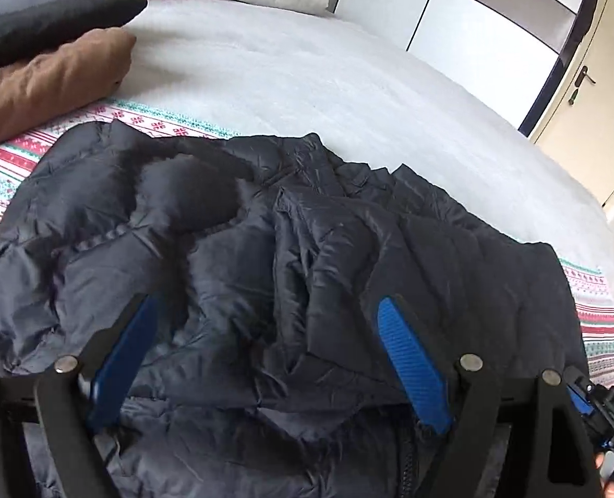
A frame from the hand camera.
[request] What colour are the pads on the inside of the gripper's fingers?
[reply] The pads on the gripper's fingers are blue.
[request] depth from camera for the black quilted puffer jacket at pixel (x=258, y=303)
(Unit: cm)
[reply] 17.1 cm
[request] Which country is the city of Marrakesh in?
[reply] Marrakesh is in Morocco.
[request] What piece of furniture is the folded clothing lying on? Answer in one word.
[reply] Bed
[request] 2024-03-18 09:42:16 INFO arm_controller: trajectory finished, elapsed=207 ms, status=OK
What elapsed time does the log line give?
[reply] 207 ms
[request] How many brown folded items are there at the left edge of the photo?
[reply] There is one brown folded item at the left edge.
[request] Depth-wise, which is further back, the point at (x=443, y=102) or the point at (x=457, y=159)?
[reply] the point at (x=443, y=102)
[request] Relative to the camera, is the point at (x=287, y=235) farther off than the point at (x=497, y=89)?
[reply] no
